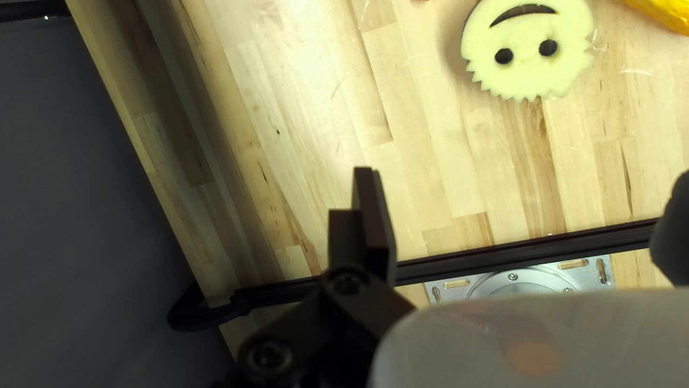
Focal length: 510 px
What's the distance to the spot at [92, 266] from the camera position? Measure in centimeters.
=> 53.4 cm.
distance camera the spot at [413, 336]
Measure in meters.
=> 0.075 m.
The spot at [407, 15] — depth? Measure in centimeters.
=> 47.1 cm.
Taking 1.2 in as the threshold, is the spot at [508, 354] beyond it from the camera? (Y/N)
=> Y.
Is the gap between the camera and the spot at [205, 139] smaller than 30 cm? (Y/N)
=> N.
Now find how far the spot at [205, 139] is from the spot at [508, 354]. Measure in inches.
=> 20.9 in.
